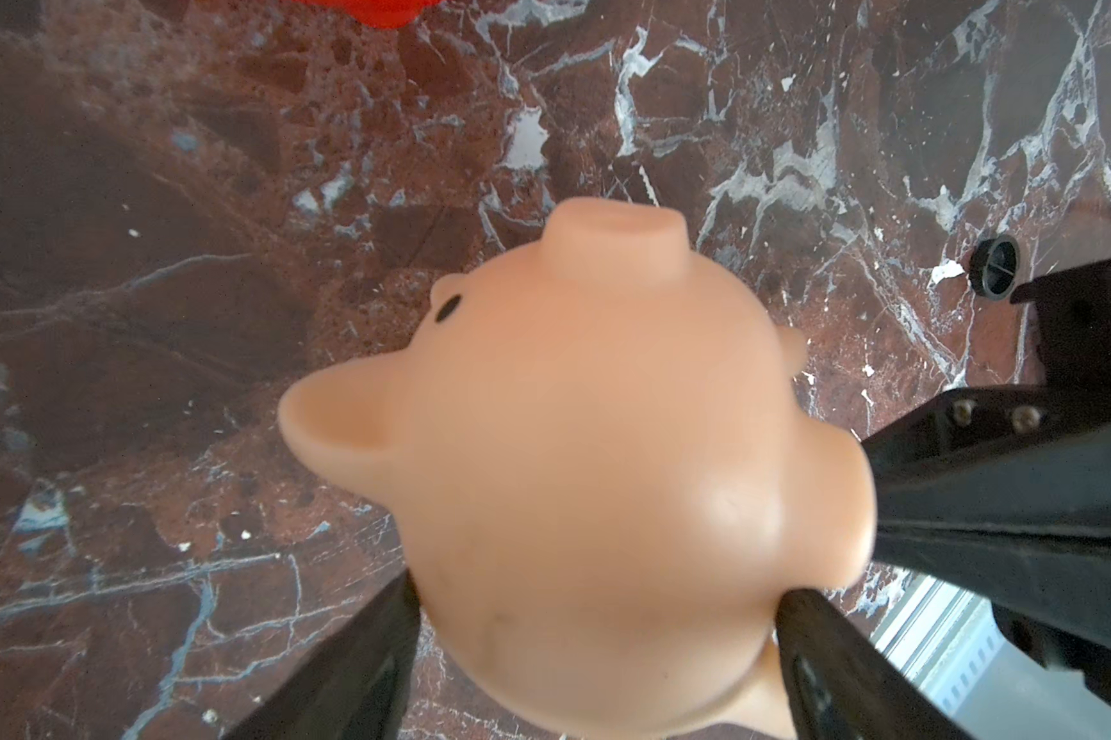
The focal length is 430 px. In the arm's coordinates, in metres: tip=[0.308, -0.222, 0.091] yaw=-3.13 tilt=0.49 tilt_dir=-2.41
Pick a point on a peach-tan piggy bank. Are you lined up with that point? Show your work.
Peach-tan piggy bank: at (592, 456)
Spot straight below the gripper: (596, 597)
Gap right in the image ≈ -0.007 m
Gap up in the image ≈ 0.037 m
Image right, in the arm's axes = (cos(yaw), sin(yaw)) = (cos(-3.13), sin(-3.13)) = (-1.000, -0.012)
Image up, in the arm's axes = (-sin(yaw), cos(yaw)) = (0.012, -1.000)
Move = gap right × image right + gap up × image up = -0.007 × (-1.000, -0.012) + 0.037 × (0.012, -1.000) = (0.007, -0.037) m
Goal = tip + move = (0.308, -0.222) + (0.007, -0.037) = (0.315, -0.259) m
Distance to move = √(0.007² + (-0.037)²) = 0.038 m
Lined up (within 0.02 m)? 0.038 ≥ 0.02, so no
